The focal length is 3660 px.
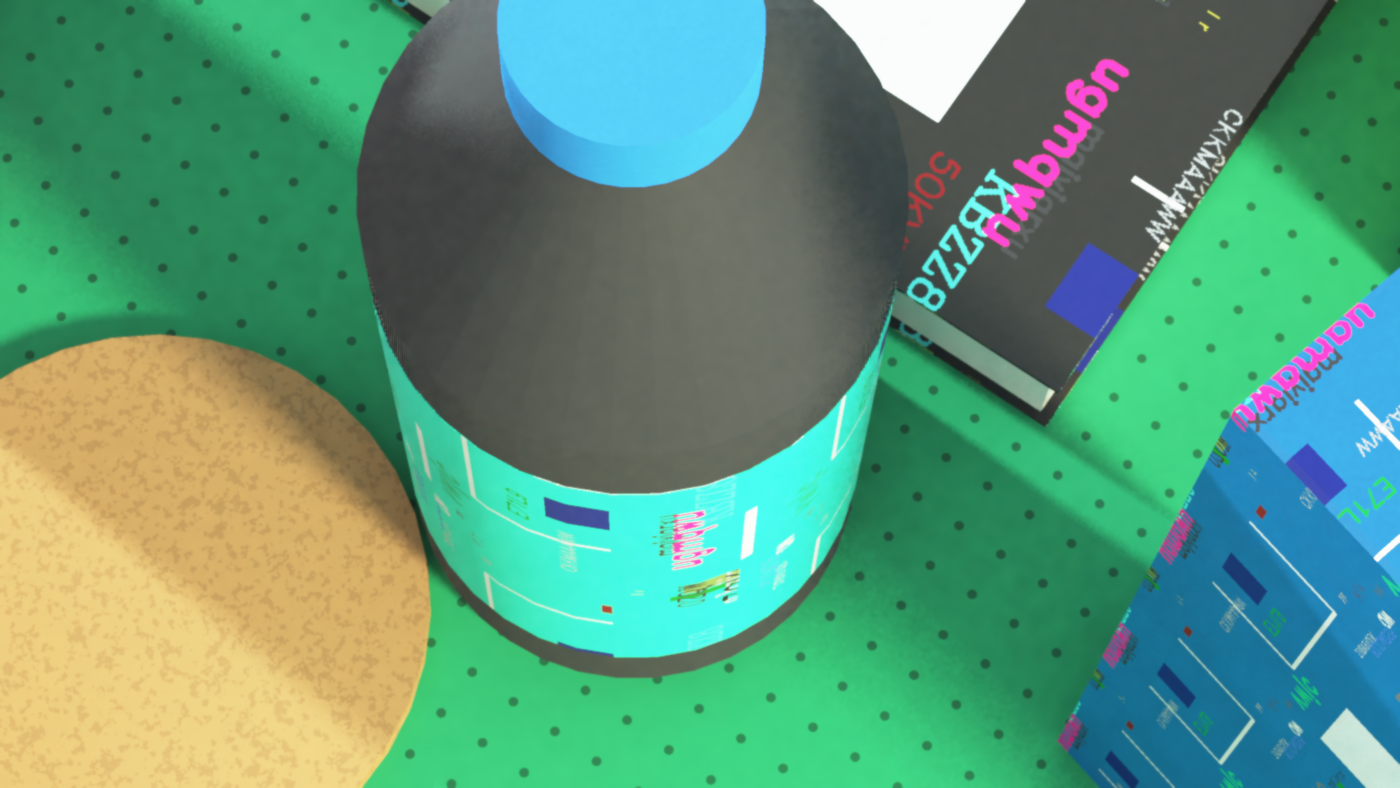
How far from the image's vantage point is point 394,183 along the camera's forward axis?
451 mm

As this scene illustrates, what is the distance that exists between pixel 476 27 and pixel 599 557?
85 millimetres

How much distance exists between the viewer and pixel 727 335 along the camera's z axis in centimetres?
44.1

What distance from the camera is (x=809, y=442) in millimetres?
476

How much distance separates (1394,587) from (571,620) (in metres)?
0.17

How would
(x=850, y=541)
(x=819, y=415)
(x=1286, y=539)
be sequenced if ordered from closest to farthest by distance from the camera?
1. (x=1286, y=539)
2. (x=819, y=415)
3. (x=850, y=541)

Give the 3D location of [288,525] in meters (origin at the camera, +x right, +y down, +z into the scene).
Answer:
(-0.064, 0.021, 0.572)

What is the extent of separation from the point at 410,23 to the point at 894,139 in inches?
6.32

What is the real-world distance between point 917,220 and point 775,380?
0.13 meters

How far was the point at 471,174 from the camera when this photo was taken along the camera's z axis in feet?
1.43

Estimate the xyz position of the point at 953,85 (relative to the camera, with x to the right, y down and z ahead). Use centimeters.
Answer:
(4.0, -4.9, 57.9)

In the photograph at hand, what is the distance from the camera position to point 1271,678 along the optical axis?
0.45 metres

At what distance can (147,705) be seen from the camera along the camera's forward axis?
56.3cm

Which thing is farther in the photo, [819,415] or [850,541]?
[850,541]

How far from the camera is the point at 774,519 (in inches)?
19.75

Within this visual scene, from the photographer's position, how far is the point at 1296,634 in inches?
17.05

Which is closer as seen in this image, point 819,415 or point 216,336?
point 819,415

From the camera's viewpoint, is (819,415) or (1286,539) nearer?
(1286,539)

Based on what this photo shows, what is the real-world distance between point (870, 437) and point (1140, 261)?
51mm

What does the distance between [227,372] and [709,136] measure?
188 millimetres

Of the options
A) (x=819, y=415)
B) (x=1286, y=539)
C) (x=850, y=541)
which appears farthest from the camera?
(x=850, y=541)

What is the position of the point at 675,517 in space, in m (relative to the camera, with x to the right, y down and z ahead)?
(-0.003, 0.016, 0.480)

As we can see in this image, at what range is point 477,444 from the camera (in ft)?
1.53
